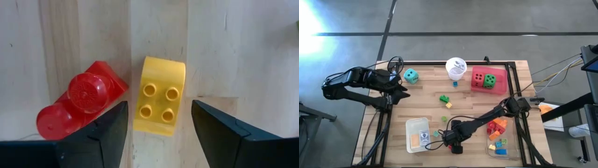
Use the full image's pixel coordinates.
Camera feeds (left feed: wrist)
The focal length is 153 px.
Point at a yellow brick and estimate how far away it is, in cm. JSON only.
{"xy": [159, 95], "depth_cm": 11.0}
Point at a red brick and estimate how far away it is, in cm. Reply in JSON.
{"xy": [76, 101], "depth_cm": 9.6}
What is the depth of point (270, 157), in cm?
4.7
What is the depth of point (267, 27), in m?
0.12
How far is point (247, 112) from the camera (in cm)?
12.9
